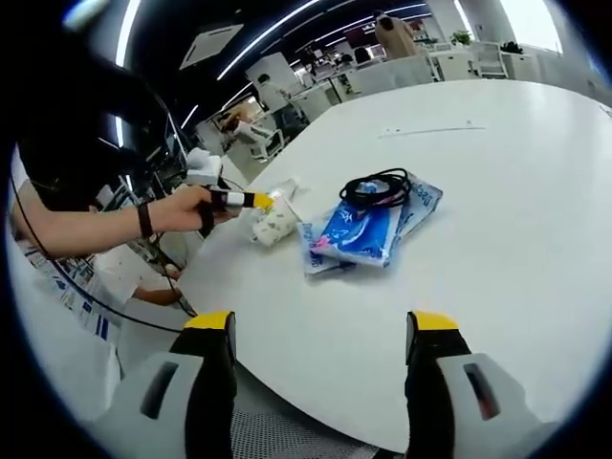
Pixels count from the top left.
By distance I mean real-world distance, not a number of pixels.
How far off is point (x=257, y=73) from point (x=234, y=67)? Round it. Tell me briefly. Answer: About 26 in, straight-line.
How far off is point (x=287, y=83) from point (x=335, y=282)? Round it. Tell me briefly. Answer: About 206 in, straight-line.
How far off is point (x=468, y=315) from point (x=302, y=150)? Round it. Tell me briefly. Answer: About 27 in, straight-line.
